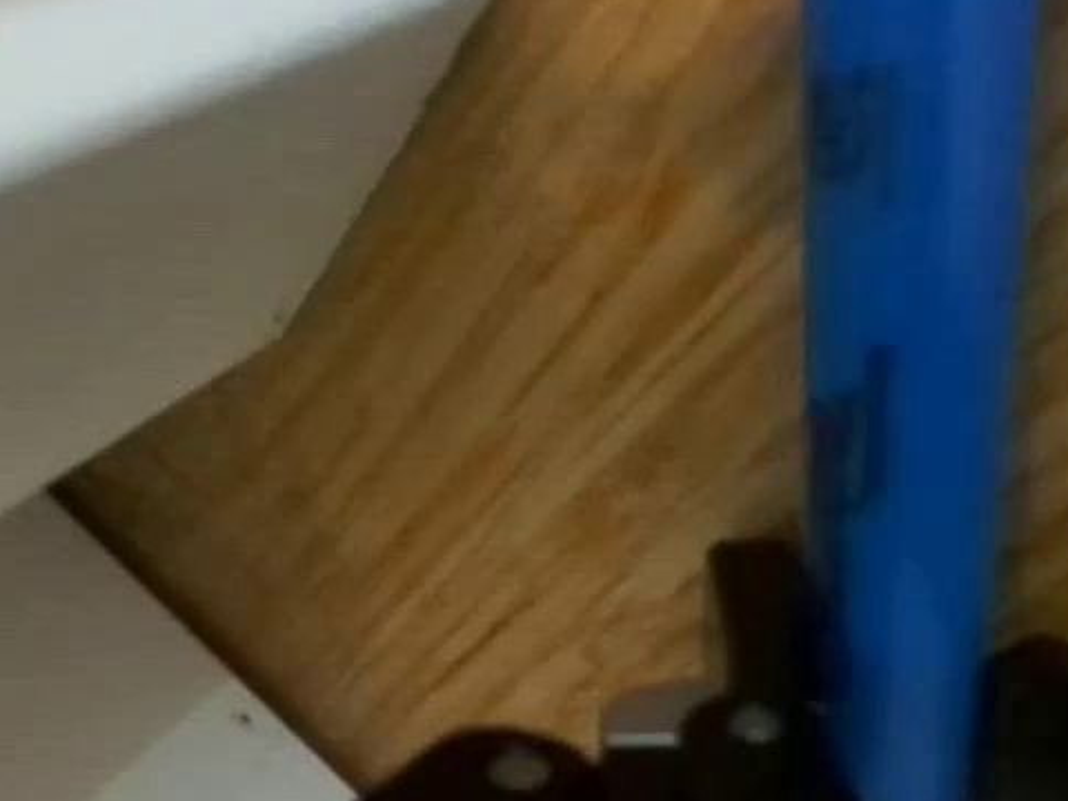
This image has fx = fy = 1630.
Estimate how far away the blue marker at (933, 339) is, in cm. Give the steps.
Real size ≈ 1.8 cm
Edge pixels: (803, 330), (1016, 346)
Size in the image = √((1016 - 803)² + (346 - 330)²) = 214 px
Distance = focal length · real size / size in the image = 1630 · 1.8 / 214 = 13.7 cm
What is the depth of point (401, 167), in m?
0.167
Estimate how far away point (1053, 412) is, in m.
0.148
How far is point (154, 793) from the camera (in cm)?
19.3
